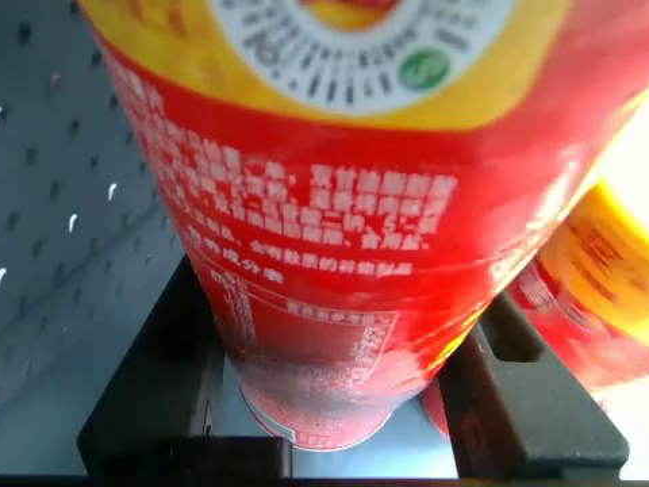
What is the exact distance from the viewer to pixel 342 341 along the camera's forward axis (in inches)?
2.55

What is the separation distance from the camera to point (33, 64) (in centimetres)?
17.2

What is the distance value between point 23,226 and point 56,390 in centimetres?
11.0

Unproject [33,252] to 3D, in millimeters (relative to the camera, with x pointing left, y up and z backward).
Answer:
(149, -4, -215)

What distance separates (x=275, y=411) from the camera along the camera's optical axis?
10.2cm

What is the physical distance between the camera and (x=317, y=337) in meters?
0.064

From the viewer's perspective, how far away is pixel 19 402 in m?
0.247

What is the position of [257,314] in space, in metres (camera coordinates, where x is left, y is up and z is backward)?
(0.010, -0.010, -0.064)

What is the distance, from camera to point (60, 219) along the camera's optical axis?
8.69 inches

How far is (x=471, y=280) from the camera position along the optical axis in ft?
0.182

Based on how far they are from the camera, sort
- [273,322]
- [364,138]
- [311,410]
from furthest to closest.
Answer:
[311,410]
[273,322]
[364,138]

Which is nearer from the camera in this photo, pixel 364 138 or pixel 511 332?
pixel 364 138

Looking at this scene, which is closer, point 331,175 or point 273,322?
point 331,175

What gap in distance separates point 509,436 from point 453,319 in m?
0.021

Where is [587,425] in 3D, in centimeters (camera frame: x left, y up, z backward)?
(-4.0, -2.8, -7.0)

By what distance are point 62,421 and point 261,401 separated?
208 millimetres

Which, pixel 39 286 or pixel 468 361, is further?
pixel 39 286

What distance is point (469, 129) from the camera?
0.125 feet

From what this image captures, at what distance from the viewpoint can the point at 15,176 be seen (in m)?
0.188

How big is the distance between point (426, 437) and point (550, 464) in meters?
0.207

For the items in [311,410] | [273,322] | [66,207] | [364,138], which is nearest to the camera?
[364,138]

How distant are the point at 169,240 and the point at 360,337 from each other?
26.9cm

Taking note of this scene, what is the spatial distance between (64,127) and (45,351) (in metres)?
0.139
